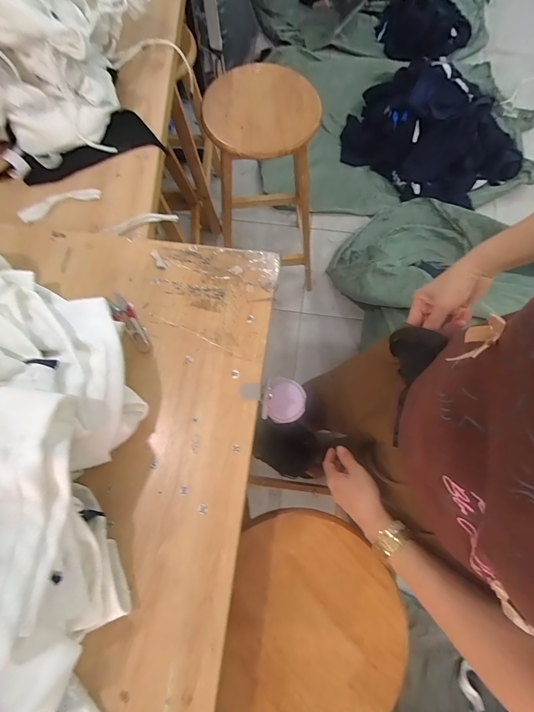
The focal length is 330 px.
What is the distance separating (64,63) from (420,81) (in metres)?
1.35

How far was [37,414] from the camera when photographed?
0.30 metres

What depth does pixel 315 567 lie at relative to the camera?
0.46 metres

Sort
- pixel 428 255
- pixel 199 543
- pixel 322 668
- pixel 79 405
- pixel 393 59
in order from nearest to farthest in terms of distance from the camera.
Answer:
pixel 79 405, pixel 199 543, pixel 322 668, pixel 428 255, pixel 393 59

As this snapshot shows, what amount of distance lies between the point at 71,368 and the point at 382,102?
1.61 m

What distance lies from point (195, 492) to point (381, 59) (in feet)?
6.89

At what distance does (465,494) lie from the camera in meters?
0.27

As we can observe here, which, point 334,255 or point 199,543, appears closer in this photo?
point 199,543

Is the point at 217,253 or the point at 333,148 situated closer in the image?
the point at 217,253

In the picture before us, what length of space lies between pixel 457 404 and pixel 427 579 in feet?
0.66

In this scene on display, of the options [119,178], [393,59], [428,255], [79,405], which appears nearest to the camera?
[79,405]

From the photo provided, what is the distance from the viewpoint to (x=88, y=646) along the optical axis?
0.34 metres

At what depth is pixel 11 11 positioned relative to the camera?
1.539 feet

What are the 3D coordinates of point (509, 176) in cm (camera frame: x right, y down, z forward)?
(104.2, -77.3, 140.3)

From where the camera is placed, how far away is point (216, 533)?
0.38 m

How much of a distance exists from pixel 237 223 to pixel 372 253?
1.898ft

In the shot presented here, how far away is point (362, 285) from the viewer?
1073 mm

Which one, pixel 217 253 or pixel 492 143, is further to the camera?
pixel 492 143

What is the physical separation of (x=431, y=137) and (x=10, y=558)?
174.5 cm

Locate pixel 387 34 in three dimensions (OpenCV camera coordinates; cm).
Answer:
(60.6, -161.4, 163.7)

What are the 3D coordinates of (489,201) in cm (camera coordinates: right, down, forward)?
(92.4, -64.0, 135.3)

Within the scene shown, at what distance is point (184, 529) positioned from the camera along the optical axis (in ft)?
1.26

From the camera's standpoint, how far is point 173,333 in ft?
1.47
